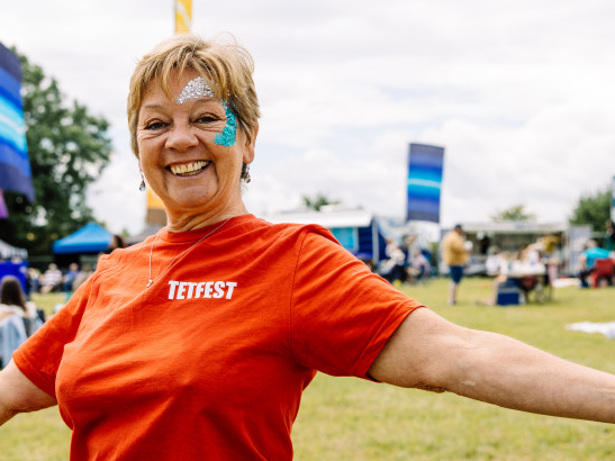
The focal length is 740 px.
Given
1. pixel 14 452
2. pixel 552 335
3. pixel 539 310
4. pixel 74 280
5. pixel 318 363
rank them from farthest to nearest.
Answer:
pixel 74 280 → pixel 539 310 → pixel 552 335 → pixel 14 452 → pixel 318 363

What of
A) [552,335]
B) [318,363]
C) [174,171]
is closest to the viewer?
[318,363]

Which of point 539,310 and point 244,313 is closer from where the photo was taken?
point 244,313

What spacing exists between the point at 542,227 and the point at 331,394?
33797 mm

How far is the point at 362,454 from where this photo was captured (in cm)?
556

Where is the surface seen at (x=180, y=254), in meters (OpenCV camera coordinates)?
(-0.30, 0.06, 1.75)

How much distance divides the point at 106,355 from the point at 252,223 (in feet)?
1.49

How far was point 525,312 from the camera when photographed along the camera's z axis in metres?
15.3

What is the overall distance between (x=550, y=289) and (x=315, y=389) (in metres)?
11.9

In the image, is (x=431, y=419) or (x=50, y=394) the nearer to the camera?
(x=50, y=394)

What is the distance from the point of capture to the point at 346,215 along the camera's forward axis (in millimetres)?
28512

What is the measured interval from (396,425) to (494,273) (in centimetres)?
1922

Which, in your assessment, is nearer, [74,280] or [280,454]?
[280,454]

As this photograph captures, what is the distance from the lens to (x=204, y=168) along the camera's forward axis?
1.79 m

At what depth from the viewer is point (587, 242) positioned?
30.1m

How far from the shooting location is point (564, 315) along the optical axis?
1447 cm

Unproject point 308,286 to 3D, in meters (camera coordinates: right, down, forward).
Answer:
(0.00, 0.12, 1.53)

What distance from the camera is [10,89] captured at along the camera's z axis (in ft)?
41.7

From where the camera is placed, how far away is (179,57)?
177cm

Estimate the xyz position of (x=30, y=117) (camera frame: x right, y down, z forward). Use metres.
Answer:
(-16.83, -6.88, 43.91)

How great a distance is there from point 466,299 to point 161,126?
57.7ft

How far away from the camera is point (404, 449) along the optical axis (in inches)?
223

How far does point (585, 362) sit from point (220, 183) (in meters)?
8.21
